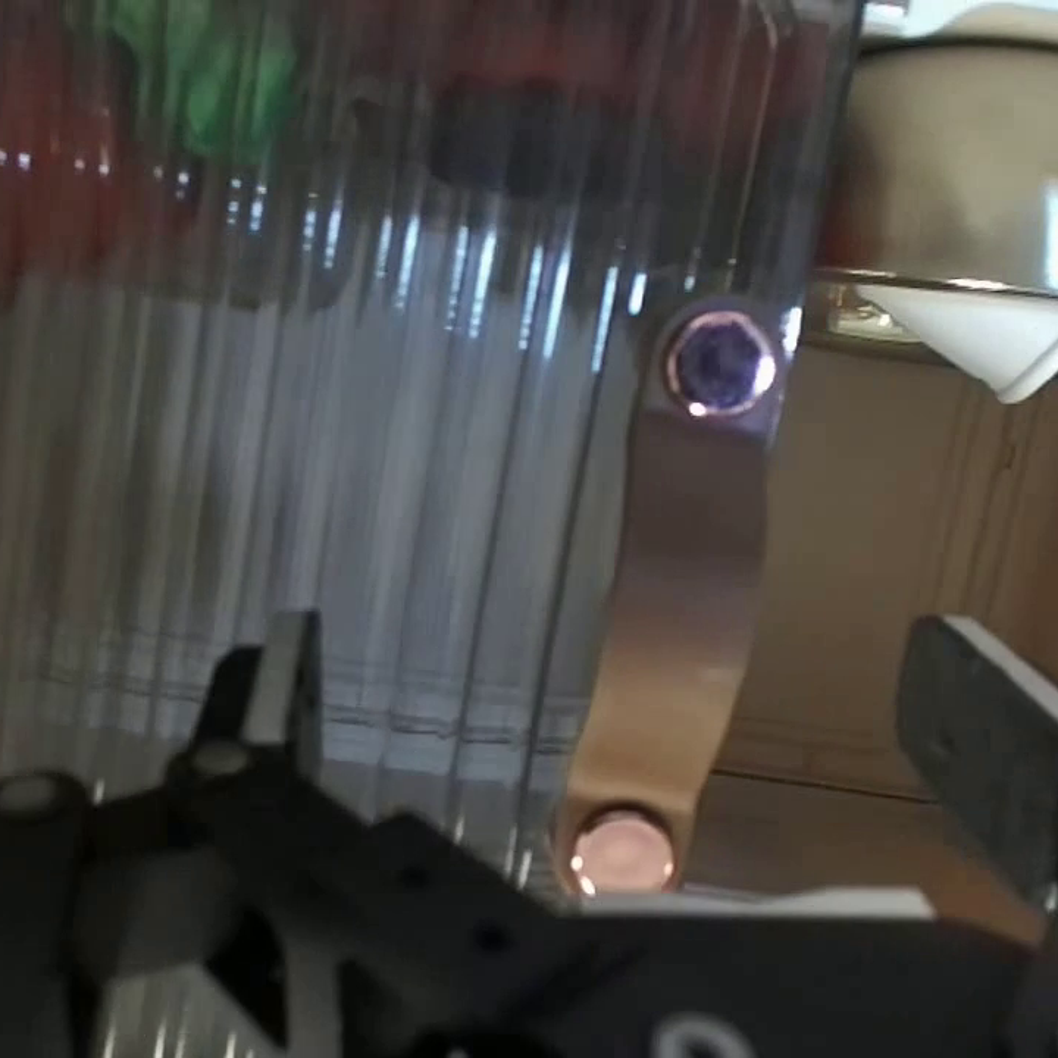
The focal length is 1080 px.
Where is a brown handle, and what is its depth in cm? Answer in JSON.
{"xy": [682, 588], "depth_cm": 15.8}
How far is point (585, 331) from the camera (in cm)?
16.2
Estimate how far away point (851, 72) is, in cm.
15.8
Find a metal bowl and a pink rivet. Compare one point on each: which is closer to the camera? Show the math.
Metal bowl: pixel (1033, 177), depth ≈ 26.9 cm
Pink rivet: pixel (622, 853), depth ≈ 16.5 cm
Depths: 16.5 < 26.9
Answer: pink rivet
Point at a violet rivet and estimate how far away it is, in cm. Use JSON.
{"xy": [722, 362], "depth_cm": 15.4}
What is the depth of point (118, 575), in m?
0.169
